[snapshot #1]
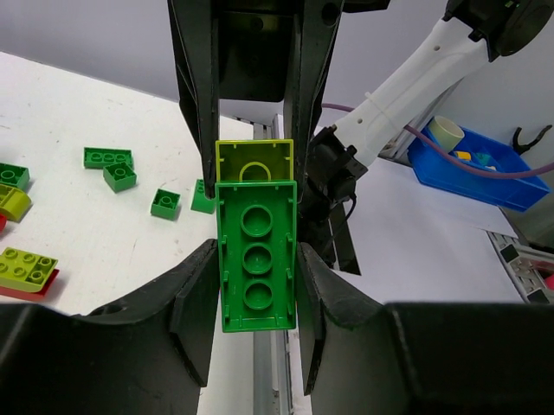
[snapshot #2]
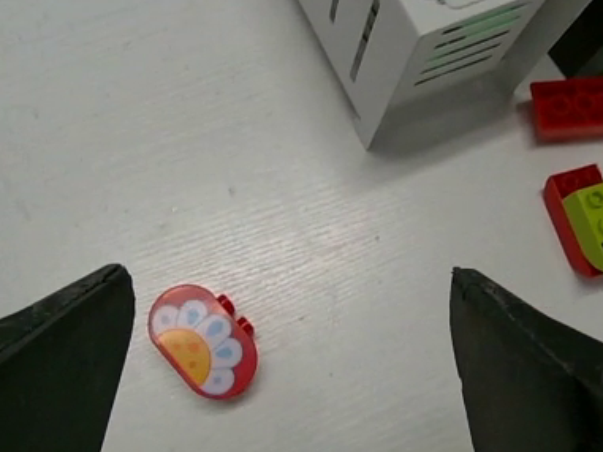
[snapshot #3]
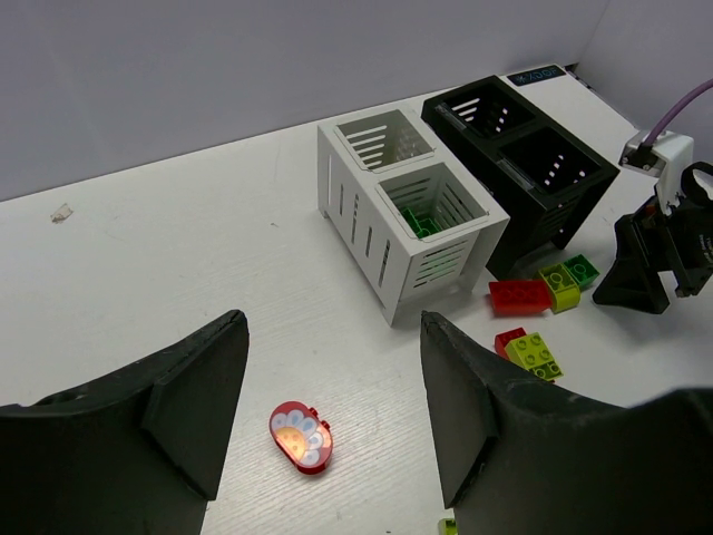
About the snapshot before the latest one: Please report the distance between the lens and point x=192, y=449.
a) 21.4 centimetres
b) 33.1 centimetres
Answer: b)
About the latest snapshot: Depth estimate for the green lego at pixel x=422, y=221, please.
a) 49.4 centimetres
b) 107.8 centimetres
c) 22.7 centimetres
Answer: a)
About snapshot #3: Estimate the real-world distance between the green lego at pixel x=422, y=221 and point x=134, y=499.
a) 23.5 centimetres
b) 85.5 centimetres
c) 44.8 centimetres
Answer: c)
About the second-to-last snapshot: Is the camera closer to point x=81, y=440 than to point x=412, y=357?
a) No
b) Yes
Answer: b)
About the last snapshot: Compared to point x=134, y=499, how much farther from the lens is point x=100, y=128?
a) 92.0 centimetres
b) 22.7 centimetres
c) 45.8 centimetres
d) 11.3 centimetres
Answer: c)
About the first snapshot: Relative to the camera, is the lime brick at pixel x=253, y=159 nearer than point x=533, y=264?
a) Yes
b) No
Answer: a)
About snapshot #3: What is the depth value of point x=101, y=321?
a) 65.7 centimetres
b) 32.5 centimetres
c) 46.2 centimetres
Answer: c)
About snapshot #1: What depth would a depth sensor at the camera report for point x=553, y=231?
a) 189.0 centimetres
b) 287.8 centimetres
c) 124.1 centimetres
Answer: c)
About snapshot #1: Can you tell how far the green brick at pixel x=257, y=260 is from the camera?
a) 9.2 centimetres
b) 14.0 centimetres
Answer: b)
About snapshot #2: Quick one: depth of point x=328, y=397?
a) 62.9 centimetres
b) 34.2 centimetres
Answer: b)
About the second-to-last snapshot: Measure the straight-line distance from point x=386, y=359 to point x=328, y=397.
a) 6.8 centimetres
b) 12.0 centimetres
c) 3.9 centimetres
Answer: c)
